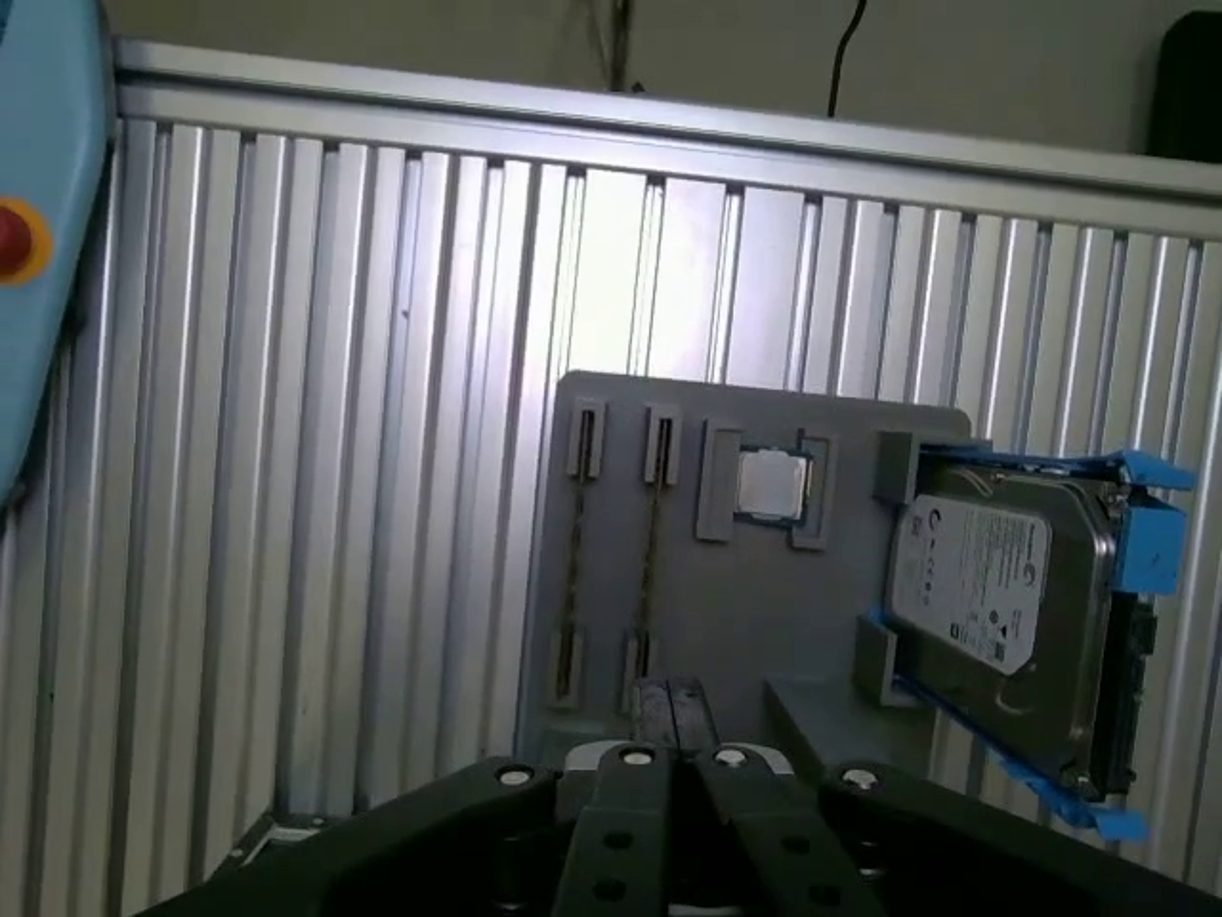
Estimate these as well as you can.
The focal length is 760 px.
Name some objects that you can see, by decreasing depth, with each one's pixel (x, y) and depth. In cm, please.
1. gray plastic tray: [764, 618], 37.4 cm
2. CPU processor chip: [772, 488], 36.2 cm
3. hard disk drive: [1007, 602], 27.3 cm

